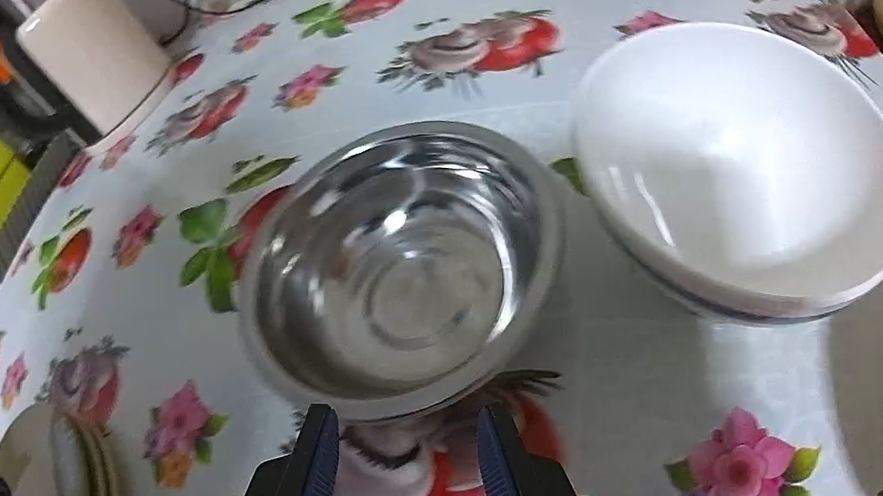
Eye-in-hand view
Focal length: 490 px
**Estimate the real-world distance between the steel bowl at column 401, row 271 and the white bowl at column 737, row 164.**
Around 14.8 centimeters.

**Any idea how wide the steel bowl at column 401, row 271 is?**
Around 12.6 centimeters.

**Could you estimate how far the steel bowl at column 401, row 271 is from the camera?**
Around 22.1 centimeters.

